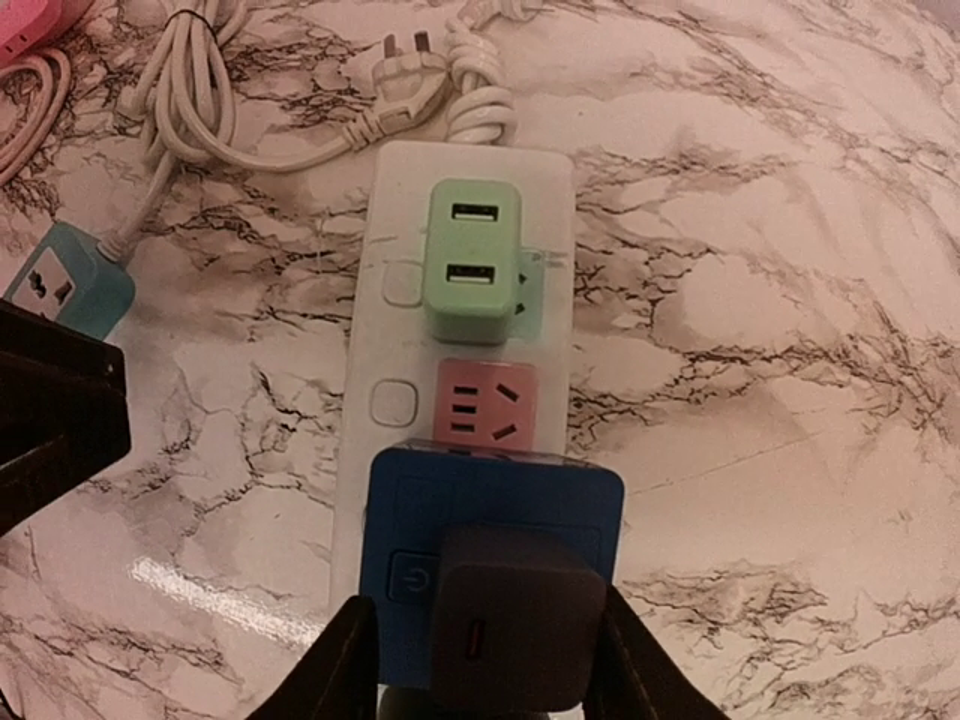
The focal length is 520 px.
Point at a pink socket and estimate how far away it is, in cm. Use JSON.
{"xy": [489, 405], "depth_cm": 17.5}
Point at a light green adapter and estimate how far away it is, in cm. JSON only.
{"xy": [476, 263], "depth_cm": 13.5}
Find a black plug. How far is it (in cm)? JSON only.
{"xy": [519, 630], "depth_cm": 7.6}
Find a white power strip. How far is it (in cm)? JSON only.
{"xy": [392, 224], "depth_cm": 18.4}
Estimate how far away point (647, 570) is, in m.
0.196
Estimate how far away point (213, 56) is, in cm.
21.9
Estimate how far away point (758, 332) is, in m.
0.212
